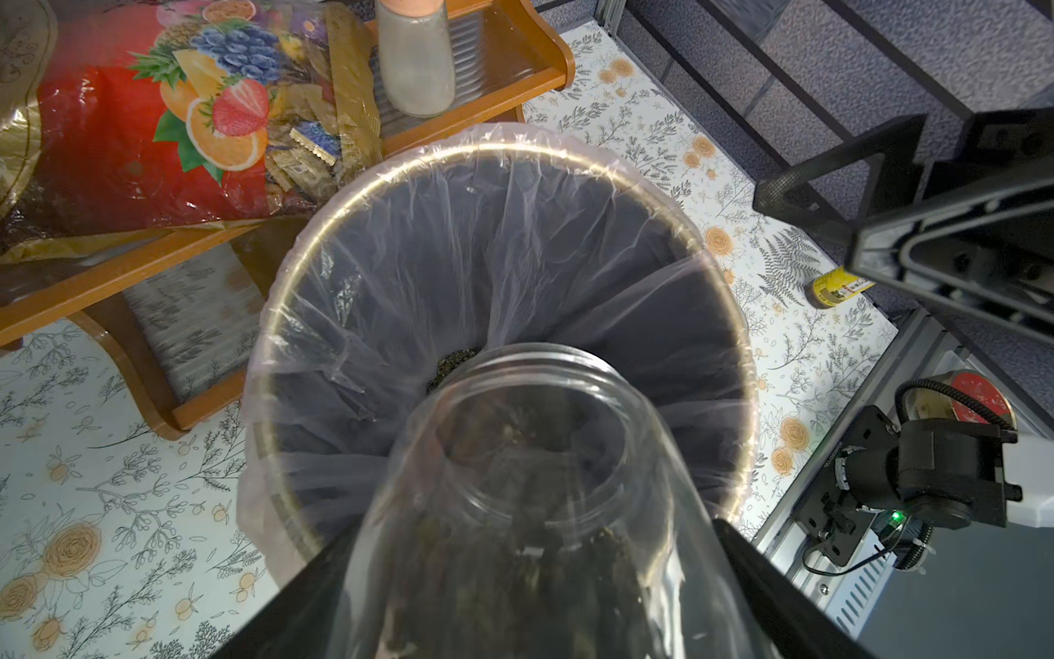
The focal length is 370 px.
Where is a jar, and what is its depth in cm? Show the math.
Position in the image: (415, 53)
Edges: (379, 59), (452, 55)
Span in the image = sqrt((452 - 379)^2 + (59 - 55)^2) = 73 px
Actual span: about 6.0 cm
Depth = focal length * actual span / span in the image = 370 * 6.0 / 73 = 30.4 cm
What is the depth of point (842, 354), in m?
0.525
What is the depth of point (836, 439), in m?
0.479
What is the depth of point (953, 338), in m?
0.572
